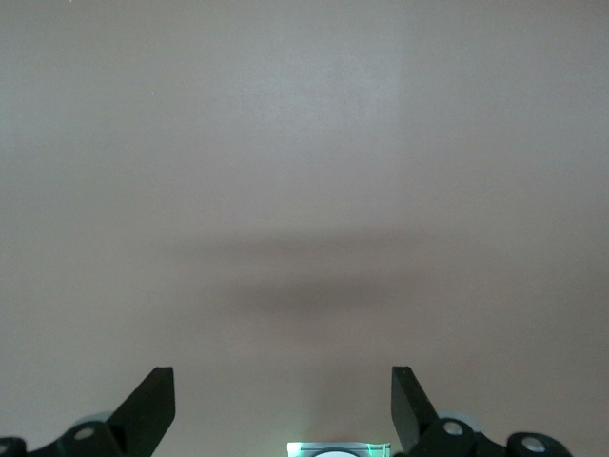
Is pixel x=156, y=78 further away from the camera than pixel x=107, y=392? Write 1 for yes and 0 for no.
0

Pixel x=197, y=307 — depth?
about 64.3 cm

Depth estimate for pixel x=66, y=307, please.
about 64.7 cm

